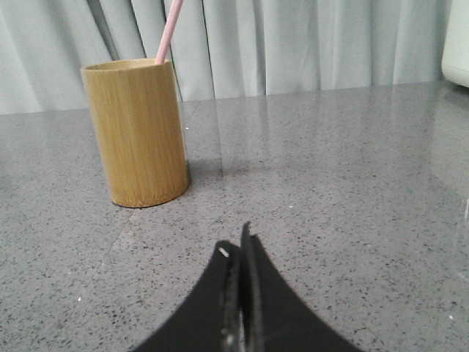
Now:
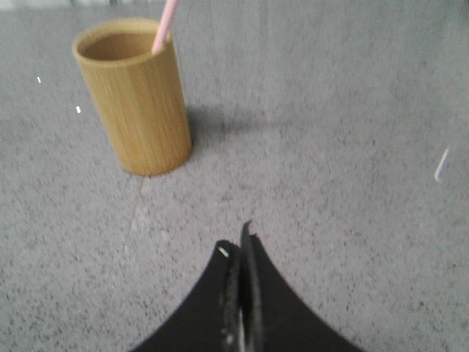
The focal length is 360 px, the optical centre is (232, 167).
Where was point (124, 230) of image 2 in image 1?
[104, 250]
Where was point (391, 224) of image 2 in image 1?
[403, 234]
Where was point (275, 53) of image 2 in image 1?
[273, 126]
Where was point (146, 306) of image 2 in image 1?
[115, 316]
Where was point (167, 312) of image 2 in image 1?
[139, 320]
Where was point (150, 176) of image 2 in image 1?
[141, 208]
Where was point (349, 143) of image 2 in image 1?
[349, 177]
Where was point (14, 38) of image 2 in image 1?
[35, 127]
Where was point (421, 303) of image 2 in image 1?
[452, 302]
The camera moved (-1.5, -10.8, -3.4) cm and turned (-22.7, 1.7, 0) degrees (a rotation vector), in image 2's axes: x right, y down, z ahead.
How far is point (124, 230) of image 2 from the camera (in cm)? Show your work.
Match in image 1: (104, 250)
Lens distortion: small
With the camera's turn undone = (104, 250) rotated by (22.7, -1.7, 0) degrees = (93, 105)
Disparity in y = 105 - 230 = -125 px
Pixels from centre = 105 - 167 = -62 px
Depth = (focal length × move down - pixels from centre × move ahead) / disparity = (360 × (-10.8) - (-62) × (-3.4)) / (-125) = (-3888 - 210.8) / (-125) = -4098.8 / (-125) = 32.8 cm
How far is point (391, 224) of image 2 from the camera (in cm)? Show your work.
Match in image 1: (403, 234)
Lens distortion: small
With the camera's turn undone = (403, 234) rotated by (22.7, -1.7, 0) degrees = (391, 90)
Disparity in y = 90 - 224 = -134 px
Pixels from centre = 90 - 167 = -77 px
Depth = (focal length × move down - pixels from centre × move ahead) / disparity = (360 × (-10.8) - (-77) × (-3.4)) / (-134) = (-3888 - 261.8) / (-134) = -4149.8 / (-134) = 31.0 cm
